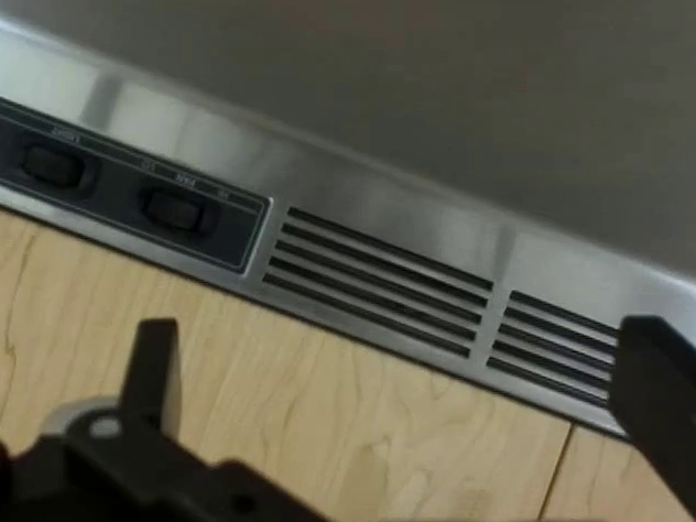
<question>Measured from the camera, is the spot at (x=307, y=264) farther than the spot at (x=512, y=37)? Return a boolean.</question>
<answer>True</answer>
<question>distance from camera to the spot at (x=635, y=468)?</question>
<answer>31.9 cm</answer>
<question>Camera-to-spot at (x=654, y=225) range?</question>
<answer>28.7 cm</answer>
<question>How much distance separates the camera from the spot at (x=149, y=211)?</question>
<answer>28.4 cm</answer>
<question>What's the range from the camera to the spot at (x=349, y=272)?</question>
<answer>29.8 cm</answer>
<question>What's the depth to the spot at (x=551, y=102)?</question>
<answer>24.0 cm</answer>
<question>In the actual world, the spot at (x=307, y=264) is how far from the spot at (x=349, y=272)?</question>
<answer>1.6 cm</answer>
